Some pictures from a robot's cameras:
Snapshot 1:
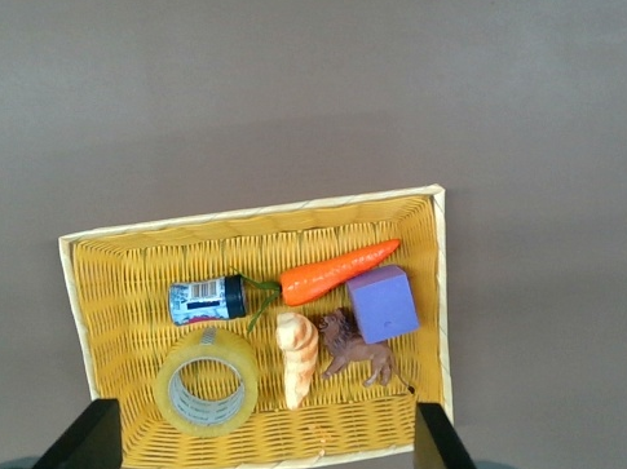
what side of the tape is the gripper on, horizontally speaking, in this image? right
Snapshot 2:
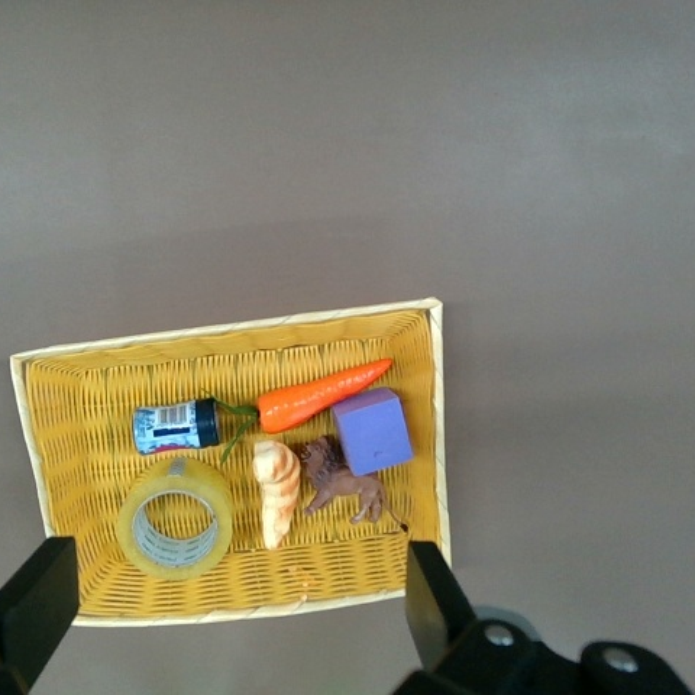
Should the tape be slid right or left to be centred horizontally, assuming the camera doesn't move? right
